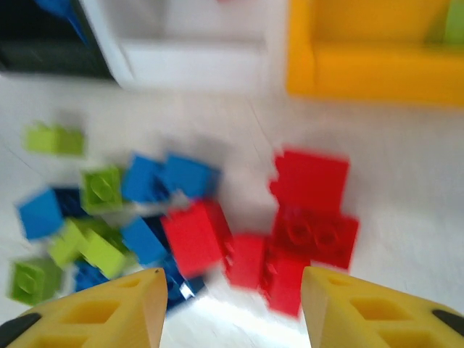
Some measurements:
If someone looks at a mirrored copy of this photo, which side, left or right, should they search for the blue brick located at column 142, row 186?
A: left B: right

B

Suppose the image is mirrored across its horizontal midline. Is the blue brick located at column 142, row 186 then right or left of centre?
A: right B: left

B

